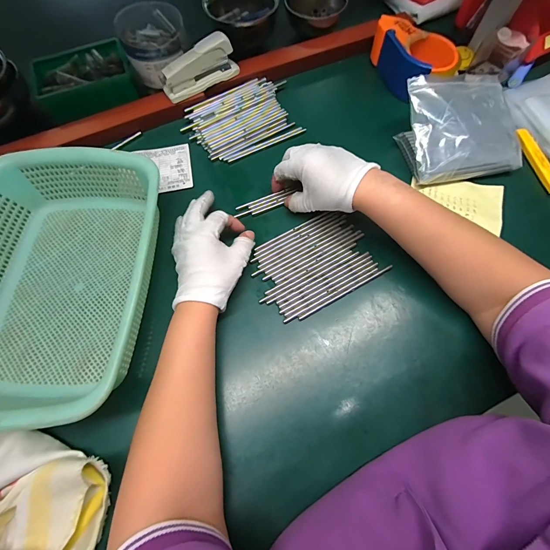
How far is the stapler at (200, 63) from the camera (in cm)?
45.1
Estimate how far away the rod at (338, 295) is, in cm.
35.5
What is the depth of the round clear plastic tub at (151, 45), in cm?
46.3
